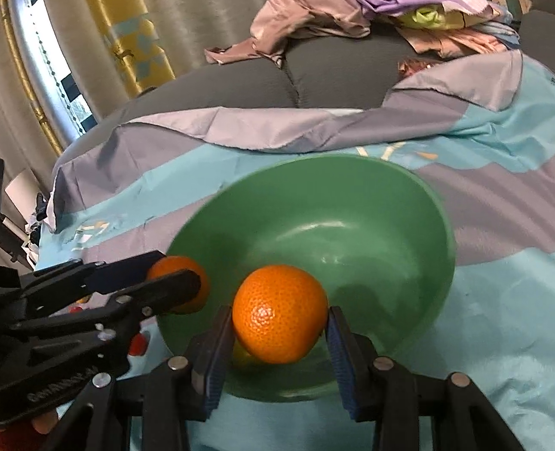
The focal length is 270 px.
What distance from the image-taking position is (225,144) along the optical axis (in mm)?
478

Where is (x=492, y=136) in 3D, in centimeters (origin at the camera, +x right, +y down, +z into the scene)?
(34.7, -15.5, 30.8)

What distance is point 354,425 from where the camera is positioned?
125mm

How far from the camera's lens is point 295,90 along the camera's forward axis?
1.631ft

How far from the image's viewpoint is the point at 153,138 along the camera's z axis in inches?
20.49

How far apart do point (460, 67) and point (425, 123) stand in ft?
0.477

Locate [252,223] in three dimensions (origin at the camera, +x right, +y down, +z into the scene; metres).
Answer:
(-0.024, -0.002, 0.258)

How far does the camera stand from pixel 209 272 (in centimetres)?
23.0

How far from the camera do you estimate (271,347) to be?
0.094 meters

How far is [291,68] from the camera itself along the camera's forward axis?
47.4cm

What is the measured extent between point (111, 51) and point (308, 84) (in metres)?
0.859

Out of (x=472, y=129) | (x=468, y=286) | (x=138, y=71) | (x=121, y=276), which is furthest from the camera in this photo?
(x=138, y=71)

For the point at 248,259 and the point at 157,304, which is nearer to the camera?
the point at 157,304

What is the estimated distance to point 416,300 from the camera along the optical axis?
0.550 ft

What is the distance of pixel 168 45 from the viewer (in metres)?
0.778

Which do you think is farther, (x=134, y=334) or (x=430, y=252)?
(x=430, y=252)

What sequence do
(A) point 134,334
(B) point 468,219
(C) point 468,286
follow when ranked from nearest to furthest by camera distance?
(A) point 134,334
(C) point 468,286
(B) point 468,219

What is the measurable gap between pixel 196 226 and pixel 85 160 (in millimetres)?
531

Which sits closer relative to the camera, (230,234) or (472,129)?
(230,234)

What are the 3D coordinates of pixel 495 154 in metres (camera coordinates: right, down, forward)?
(0.333, -0.119, 0.293)

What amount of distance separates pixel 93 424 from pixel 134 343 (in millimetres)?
202

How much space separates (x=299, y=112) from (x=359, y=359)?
1.422 feet

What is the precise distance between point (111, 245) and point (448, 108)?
0.595 m
